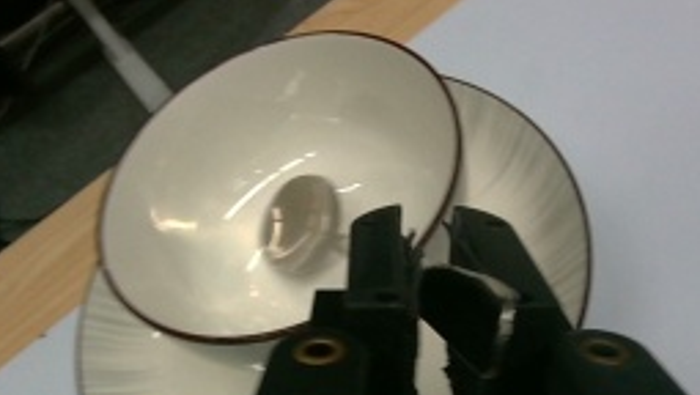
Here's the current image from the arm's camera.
Query: From the camera's point of view, how much farther is the point at <207, 53> than the ribbed cream plate near <536, 185> in centimeters?
Result: From the viewpoint, the point at <207, 53> is farther than the ribbed cream plate near <536, 185> by approximately 133.4 cm.
Query: Which object has the greater depth, the point at <245, 154> or the point at <23, 56>?
Result: Of the two, the point at <245, 154> and the point at <23, 56>, the farther is the point at <23, 56>.
Query: What's the camera depth reading for the cream bowl near <242, 198> in centimeters?
Result: The cream bowl near <242, 198> is at a depth of 22.0 cm.
Query: Estimate the true distance between the cream bowl near <242, 198> and the ribbed cream plate near <536, 185>. Give it in centimeters.
Result: The vector from the cream bowl near <242, 198> to the ribbed cream plate near <536, 185> has a length of 10.4 cm.
